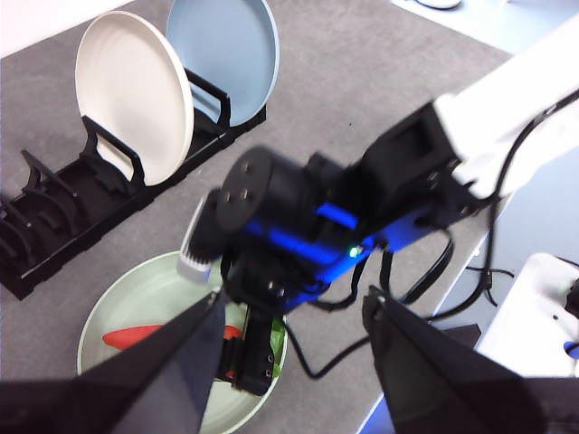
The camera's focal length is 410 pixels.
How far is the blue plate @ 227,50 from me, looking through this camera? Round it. approximately 0.57 m
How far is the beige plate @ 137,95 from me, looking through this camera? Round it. approximately 0.50 m
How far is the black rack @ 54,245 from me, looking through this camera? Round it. approximately 0.47 m
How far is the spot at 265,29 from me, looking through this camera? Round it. approximately 0.53 m
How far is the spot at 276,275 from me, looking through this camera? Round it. approximately 0.27 m
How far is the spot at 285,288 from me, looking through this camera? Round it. approximately 0.27 m
